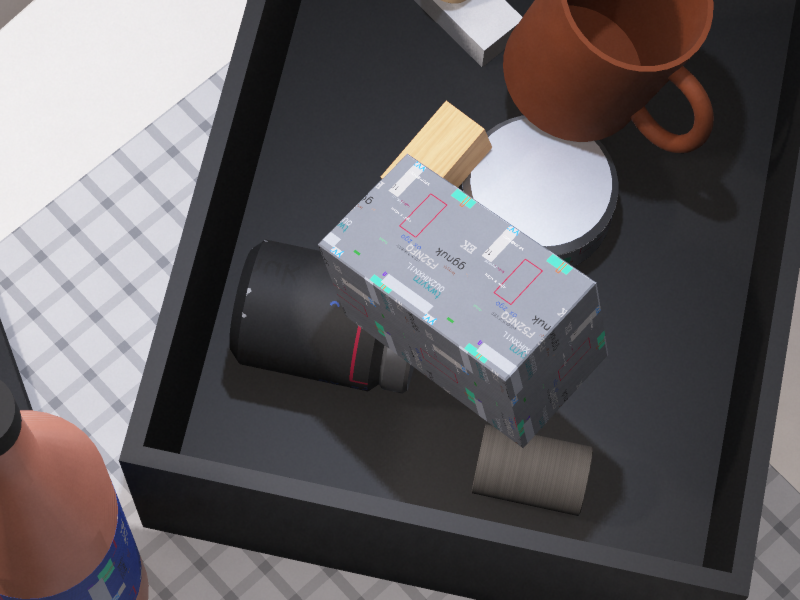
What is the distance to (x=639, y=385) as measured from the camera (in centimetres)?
109.9

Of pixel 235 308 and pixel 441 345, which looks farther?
pixel 235 308

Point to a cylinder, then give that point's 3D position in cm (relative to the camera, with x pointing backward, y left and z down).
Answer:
[533,471], at (-104.3, -6.8, 8.8)

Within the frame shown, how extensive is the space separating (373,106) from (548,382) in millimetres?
258

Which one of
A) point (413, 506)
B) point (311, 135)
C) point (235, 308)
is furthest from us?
point (311, 135)

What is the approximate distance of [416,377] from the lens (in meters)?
1.10

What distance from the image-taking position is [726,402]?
3.597ft

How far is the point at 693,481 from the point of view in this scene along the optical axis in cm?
108.0

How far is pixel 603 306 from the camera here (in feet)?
3.66

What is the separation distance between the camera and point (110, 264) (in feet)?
3.68

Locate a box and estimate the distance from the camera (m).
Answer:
(466,299), 0.947 m

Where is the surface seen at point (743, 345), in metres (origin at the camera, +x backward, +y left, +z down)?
(-1.087, -0.184, 0.024)

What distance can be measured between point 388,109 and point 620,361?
0.20 meters

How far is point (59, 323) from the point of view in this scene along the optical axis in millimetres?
1107

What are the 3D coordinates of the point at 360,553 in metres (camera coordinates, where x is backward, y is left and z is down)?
(-1.019, 0.020, 0.127)

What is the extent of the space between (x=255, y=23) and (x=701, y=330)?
29.5cm

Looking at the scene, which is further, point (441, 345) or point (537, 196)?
point (537, 196)

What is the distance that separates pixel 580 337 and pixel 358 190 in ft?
0.72

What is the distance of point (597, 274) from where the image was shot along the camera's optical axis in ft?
3.68
